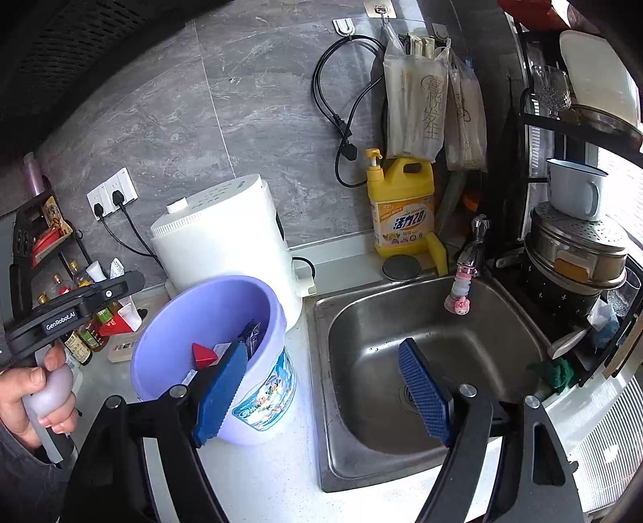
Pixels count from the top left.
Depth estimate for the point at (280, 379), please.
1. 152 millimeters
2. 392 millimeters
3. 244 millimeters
3

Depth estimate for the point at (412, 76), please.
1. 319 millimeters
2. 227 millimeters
1

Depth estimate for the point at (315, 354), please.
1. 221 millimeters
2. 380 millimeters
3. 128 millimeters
2

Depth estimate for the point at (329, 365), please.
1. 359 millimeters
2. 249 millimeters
1

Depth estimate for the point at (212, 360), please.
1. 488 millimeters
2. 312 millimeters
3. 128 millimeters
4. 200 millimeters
2

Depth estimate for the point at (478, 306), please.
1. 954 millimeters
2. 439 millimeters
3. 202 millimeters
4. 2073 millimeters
2

